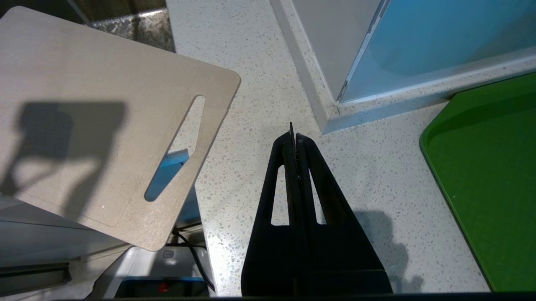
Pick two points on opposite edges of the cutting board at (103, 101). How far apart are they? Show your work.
Real size ≈ 25.2 cm
Opposite edges: (68, 218), (123, 38)
Size in the image = √((123 - 68)² + (218 - 38)²) = 188 px
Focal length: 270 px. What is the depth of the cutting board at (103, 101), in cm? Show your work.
Distance from the camera = focal length × real size / size in the image = 270 × 25.2 / 188 = 36.2 cm
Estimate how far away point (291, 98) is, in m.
0.37
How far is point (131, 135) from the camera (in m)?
0.34
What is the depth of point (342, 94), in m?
0.33
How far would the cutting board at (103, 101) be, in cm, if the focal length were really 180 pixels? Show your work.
Distance from the camera = focal length × real size / size in the image = 180 × 25.2 / 188 = 24.1 cm
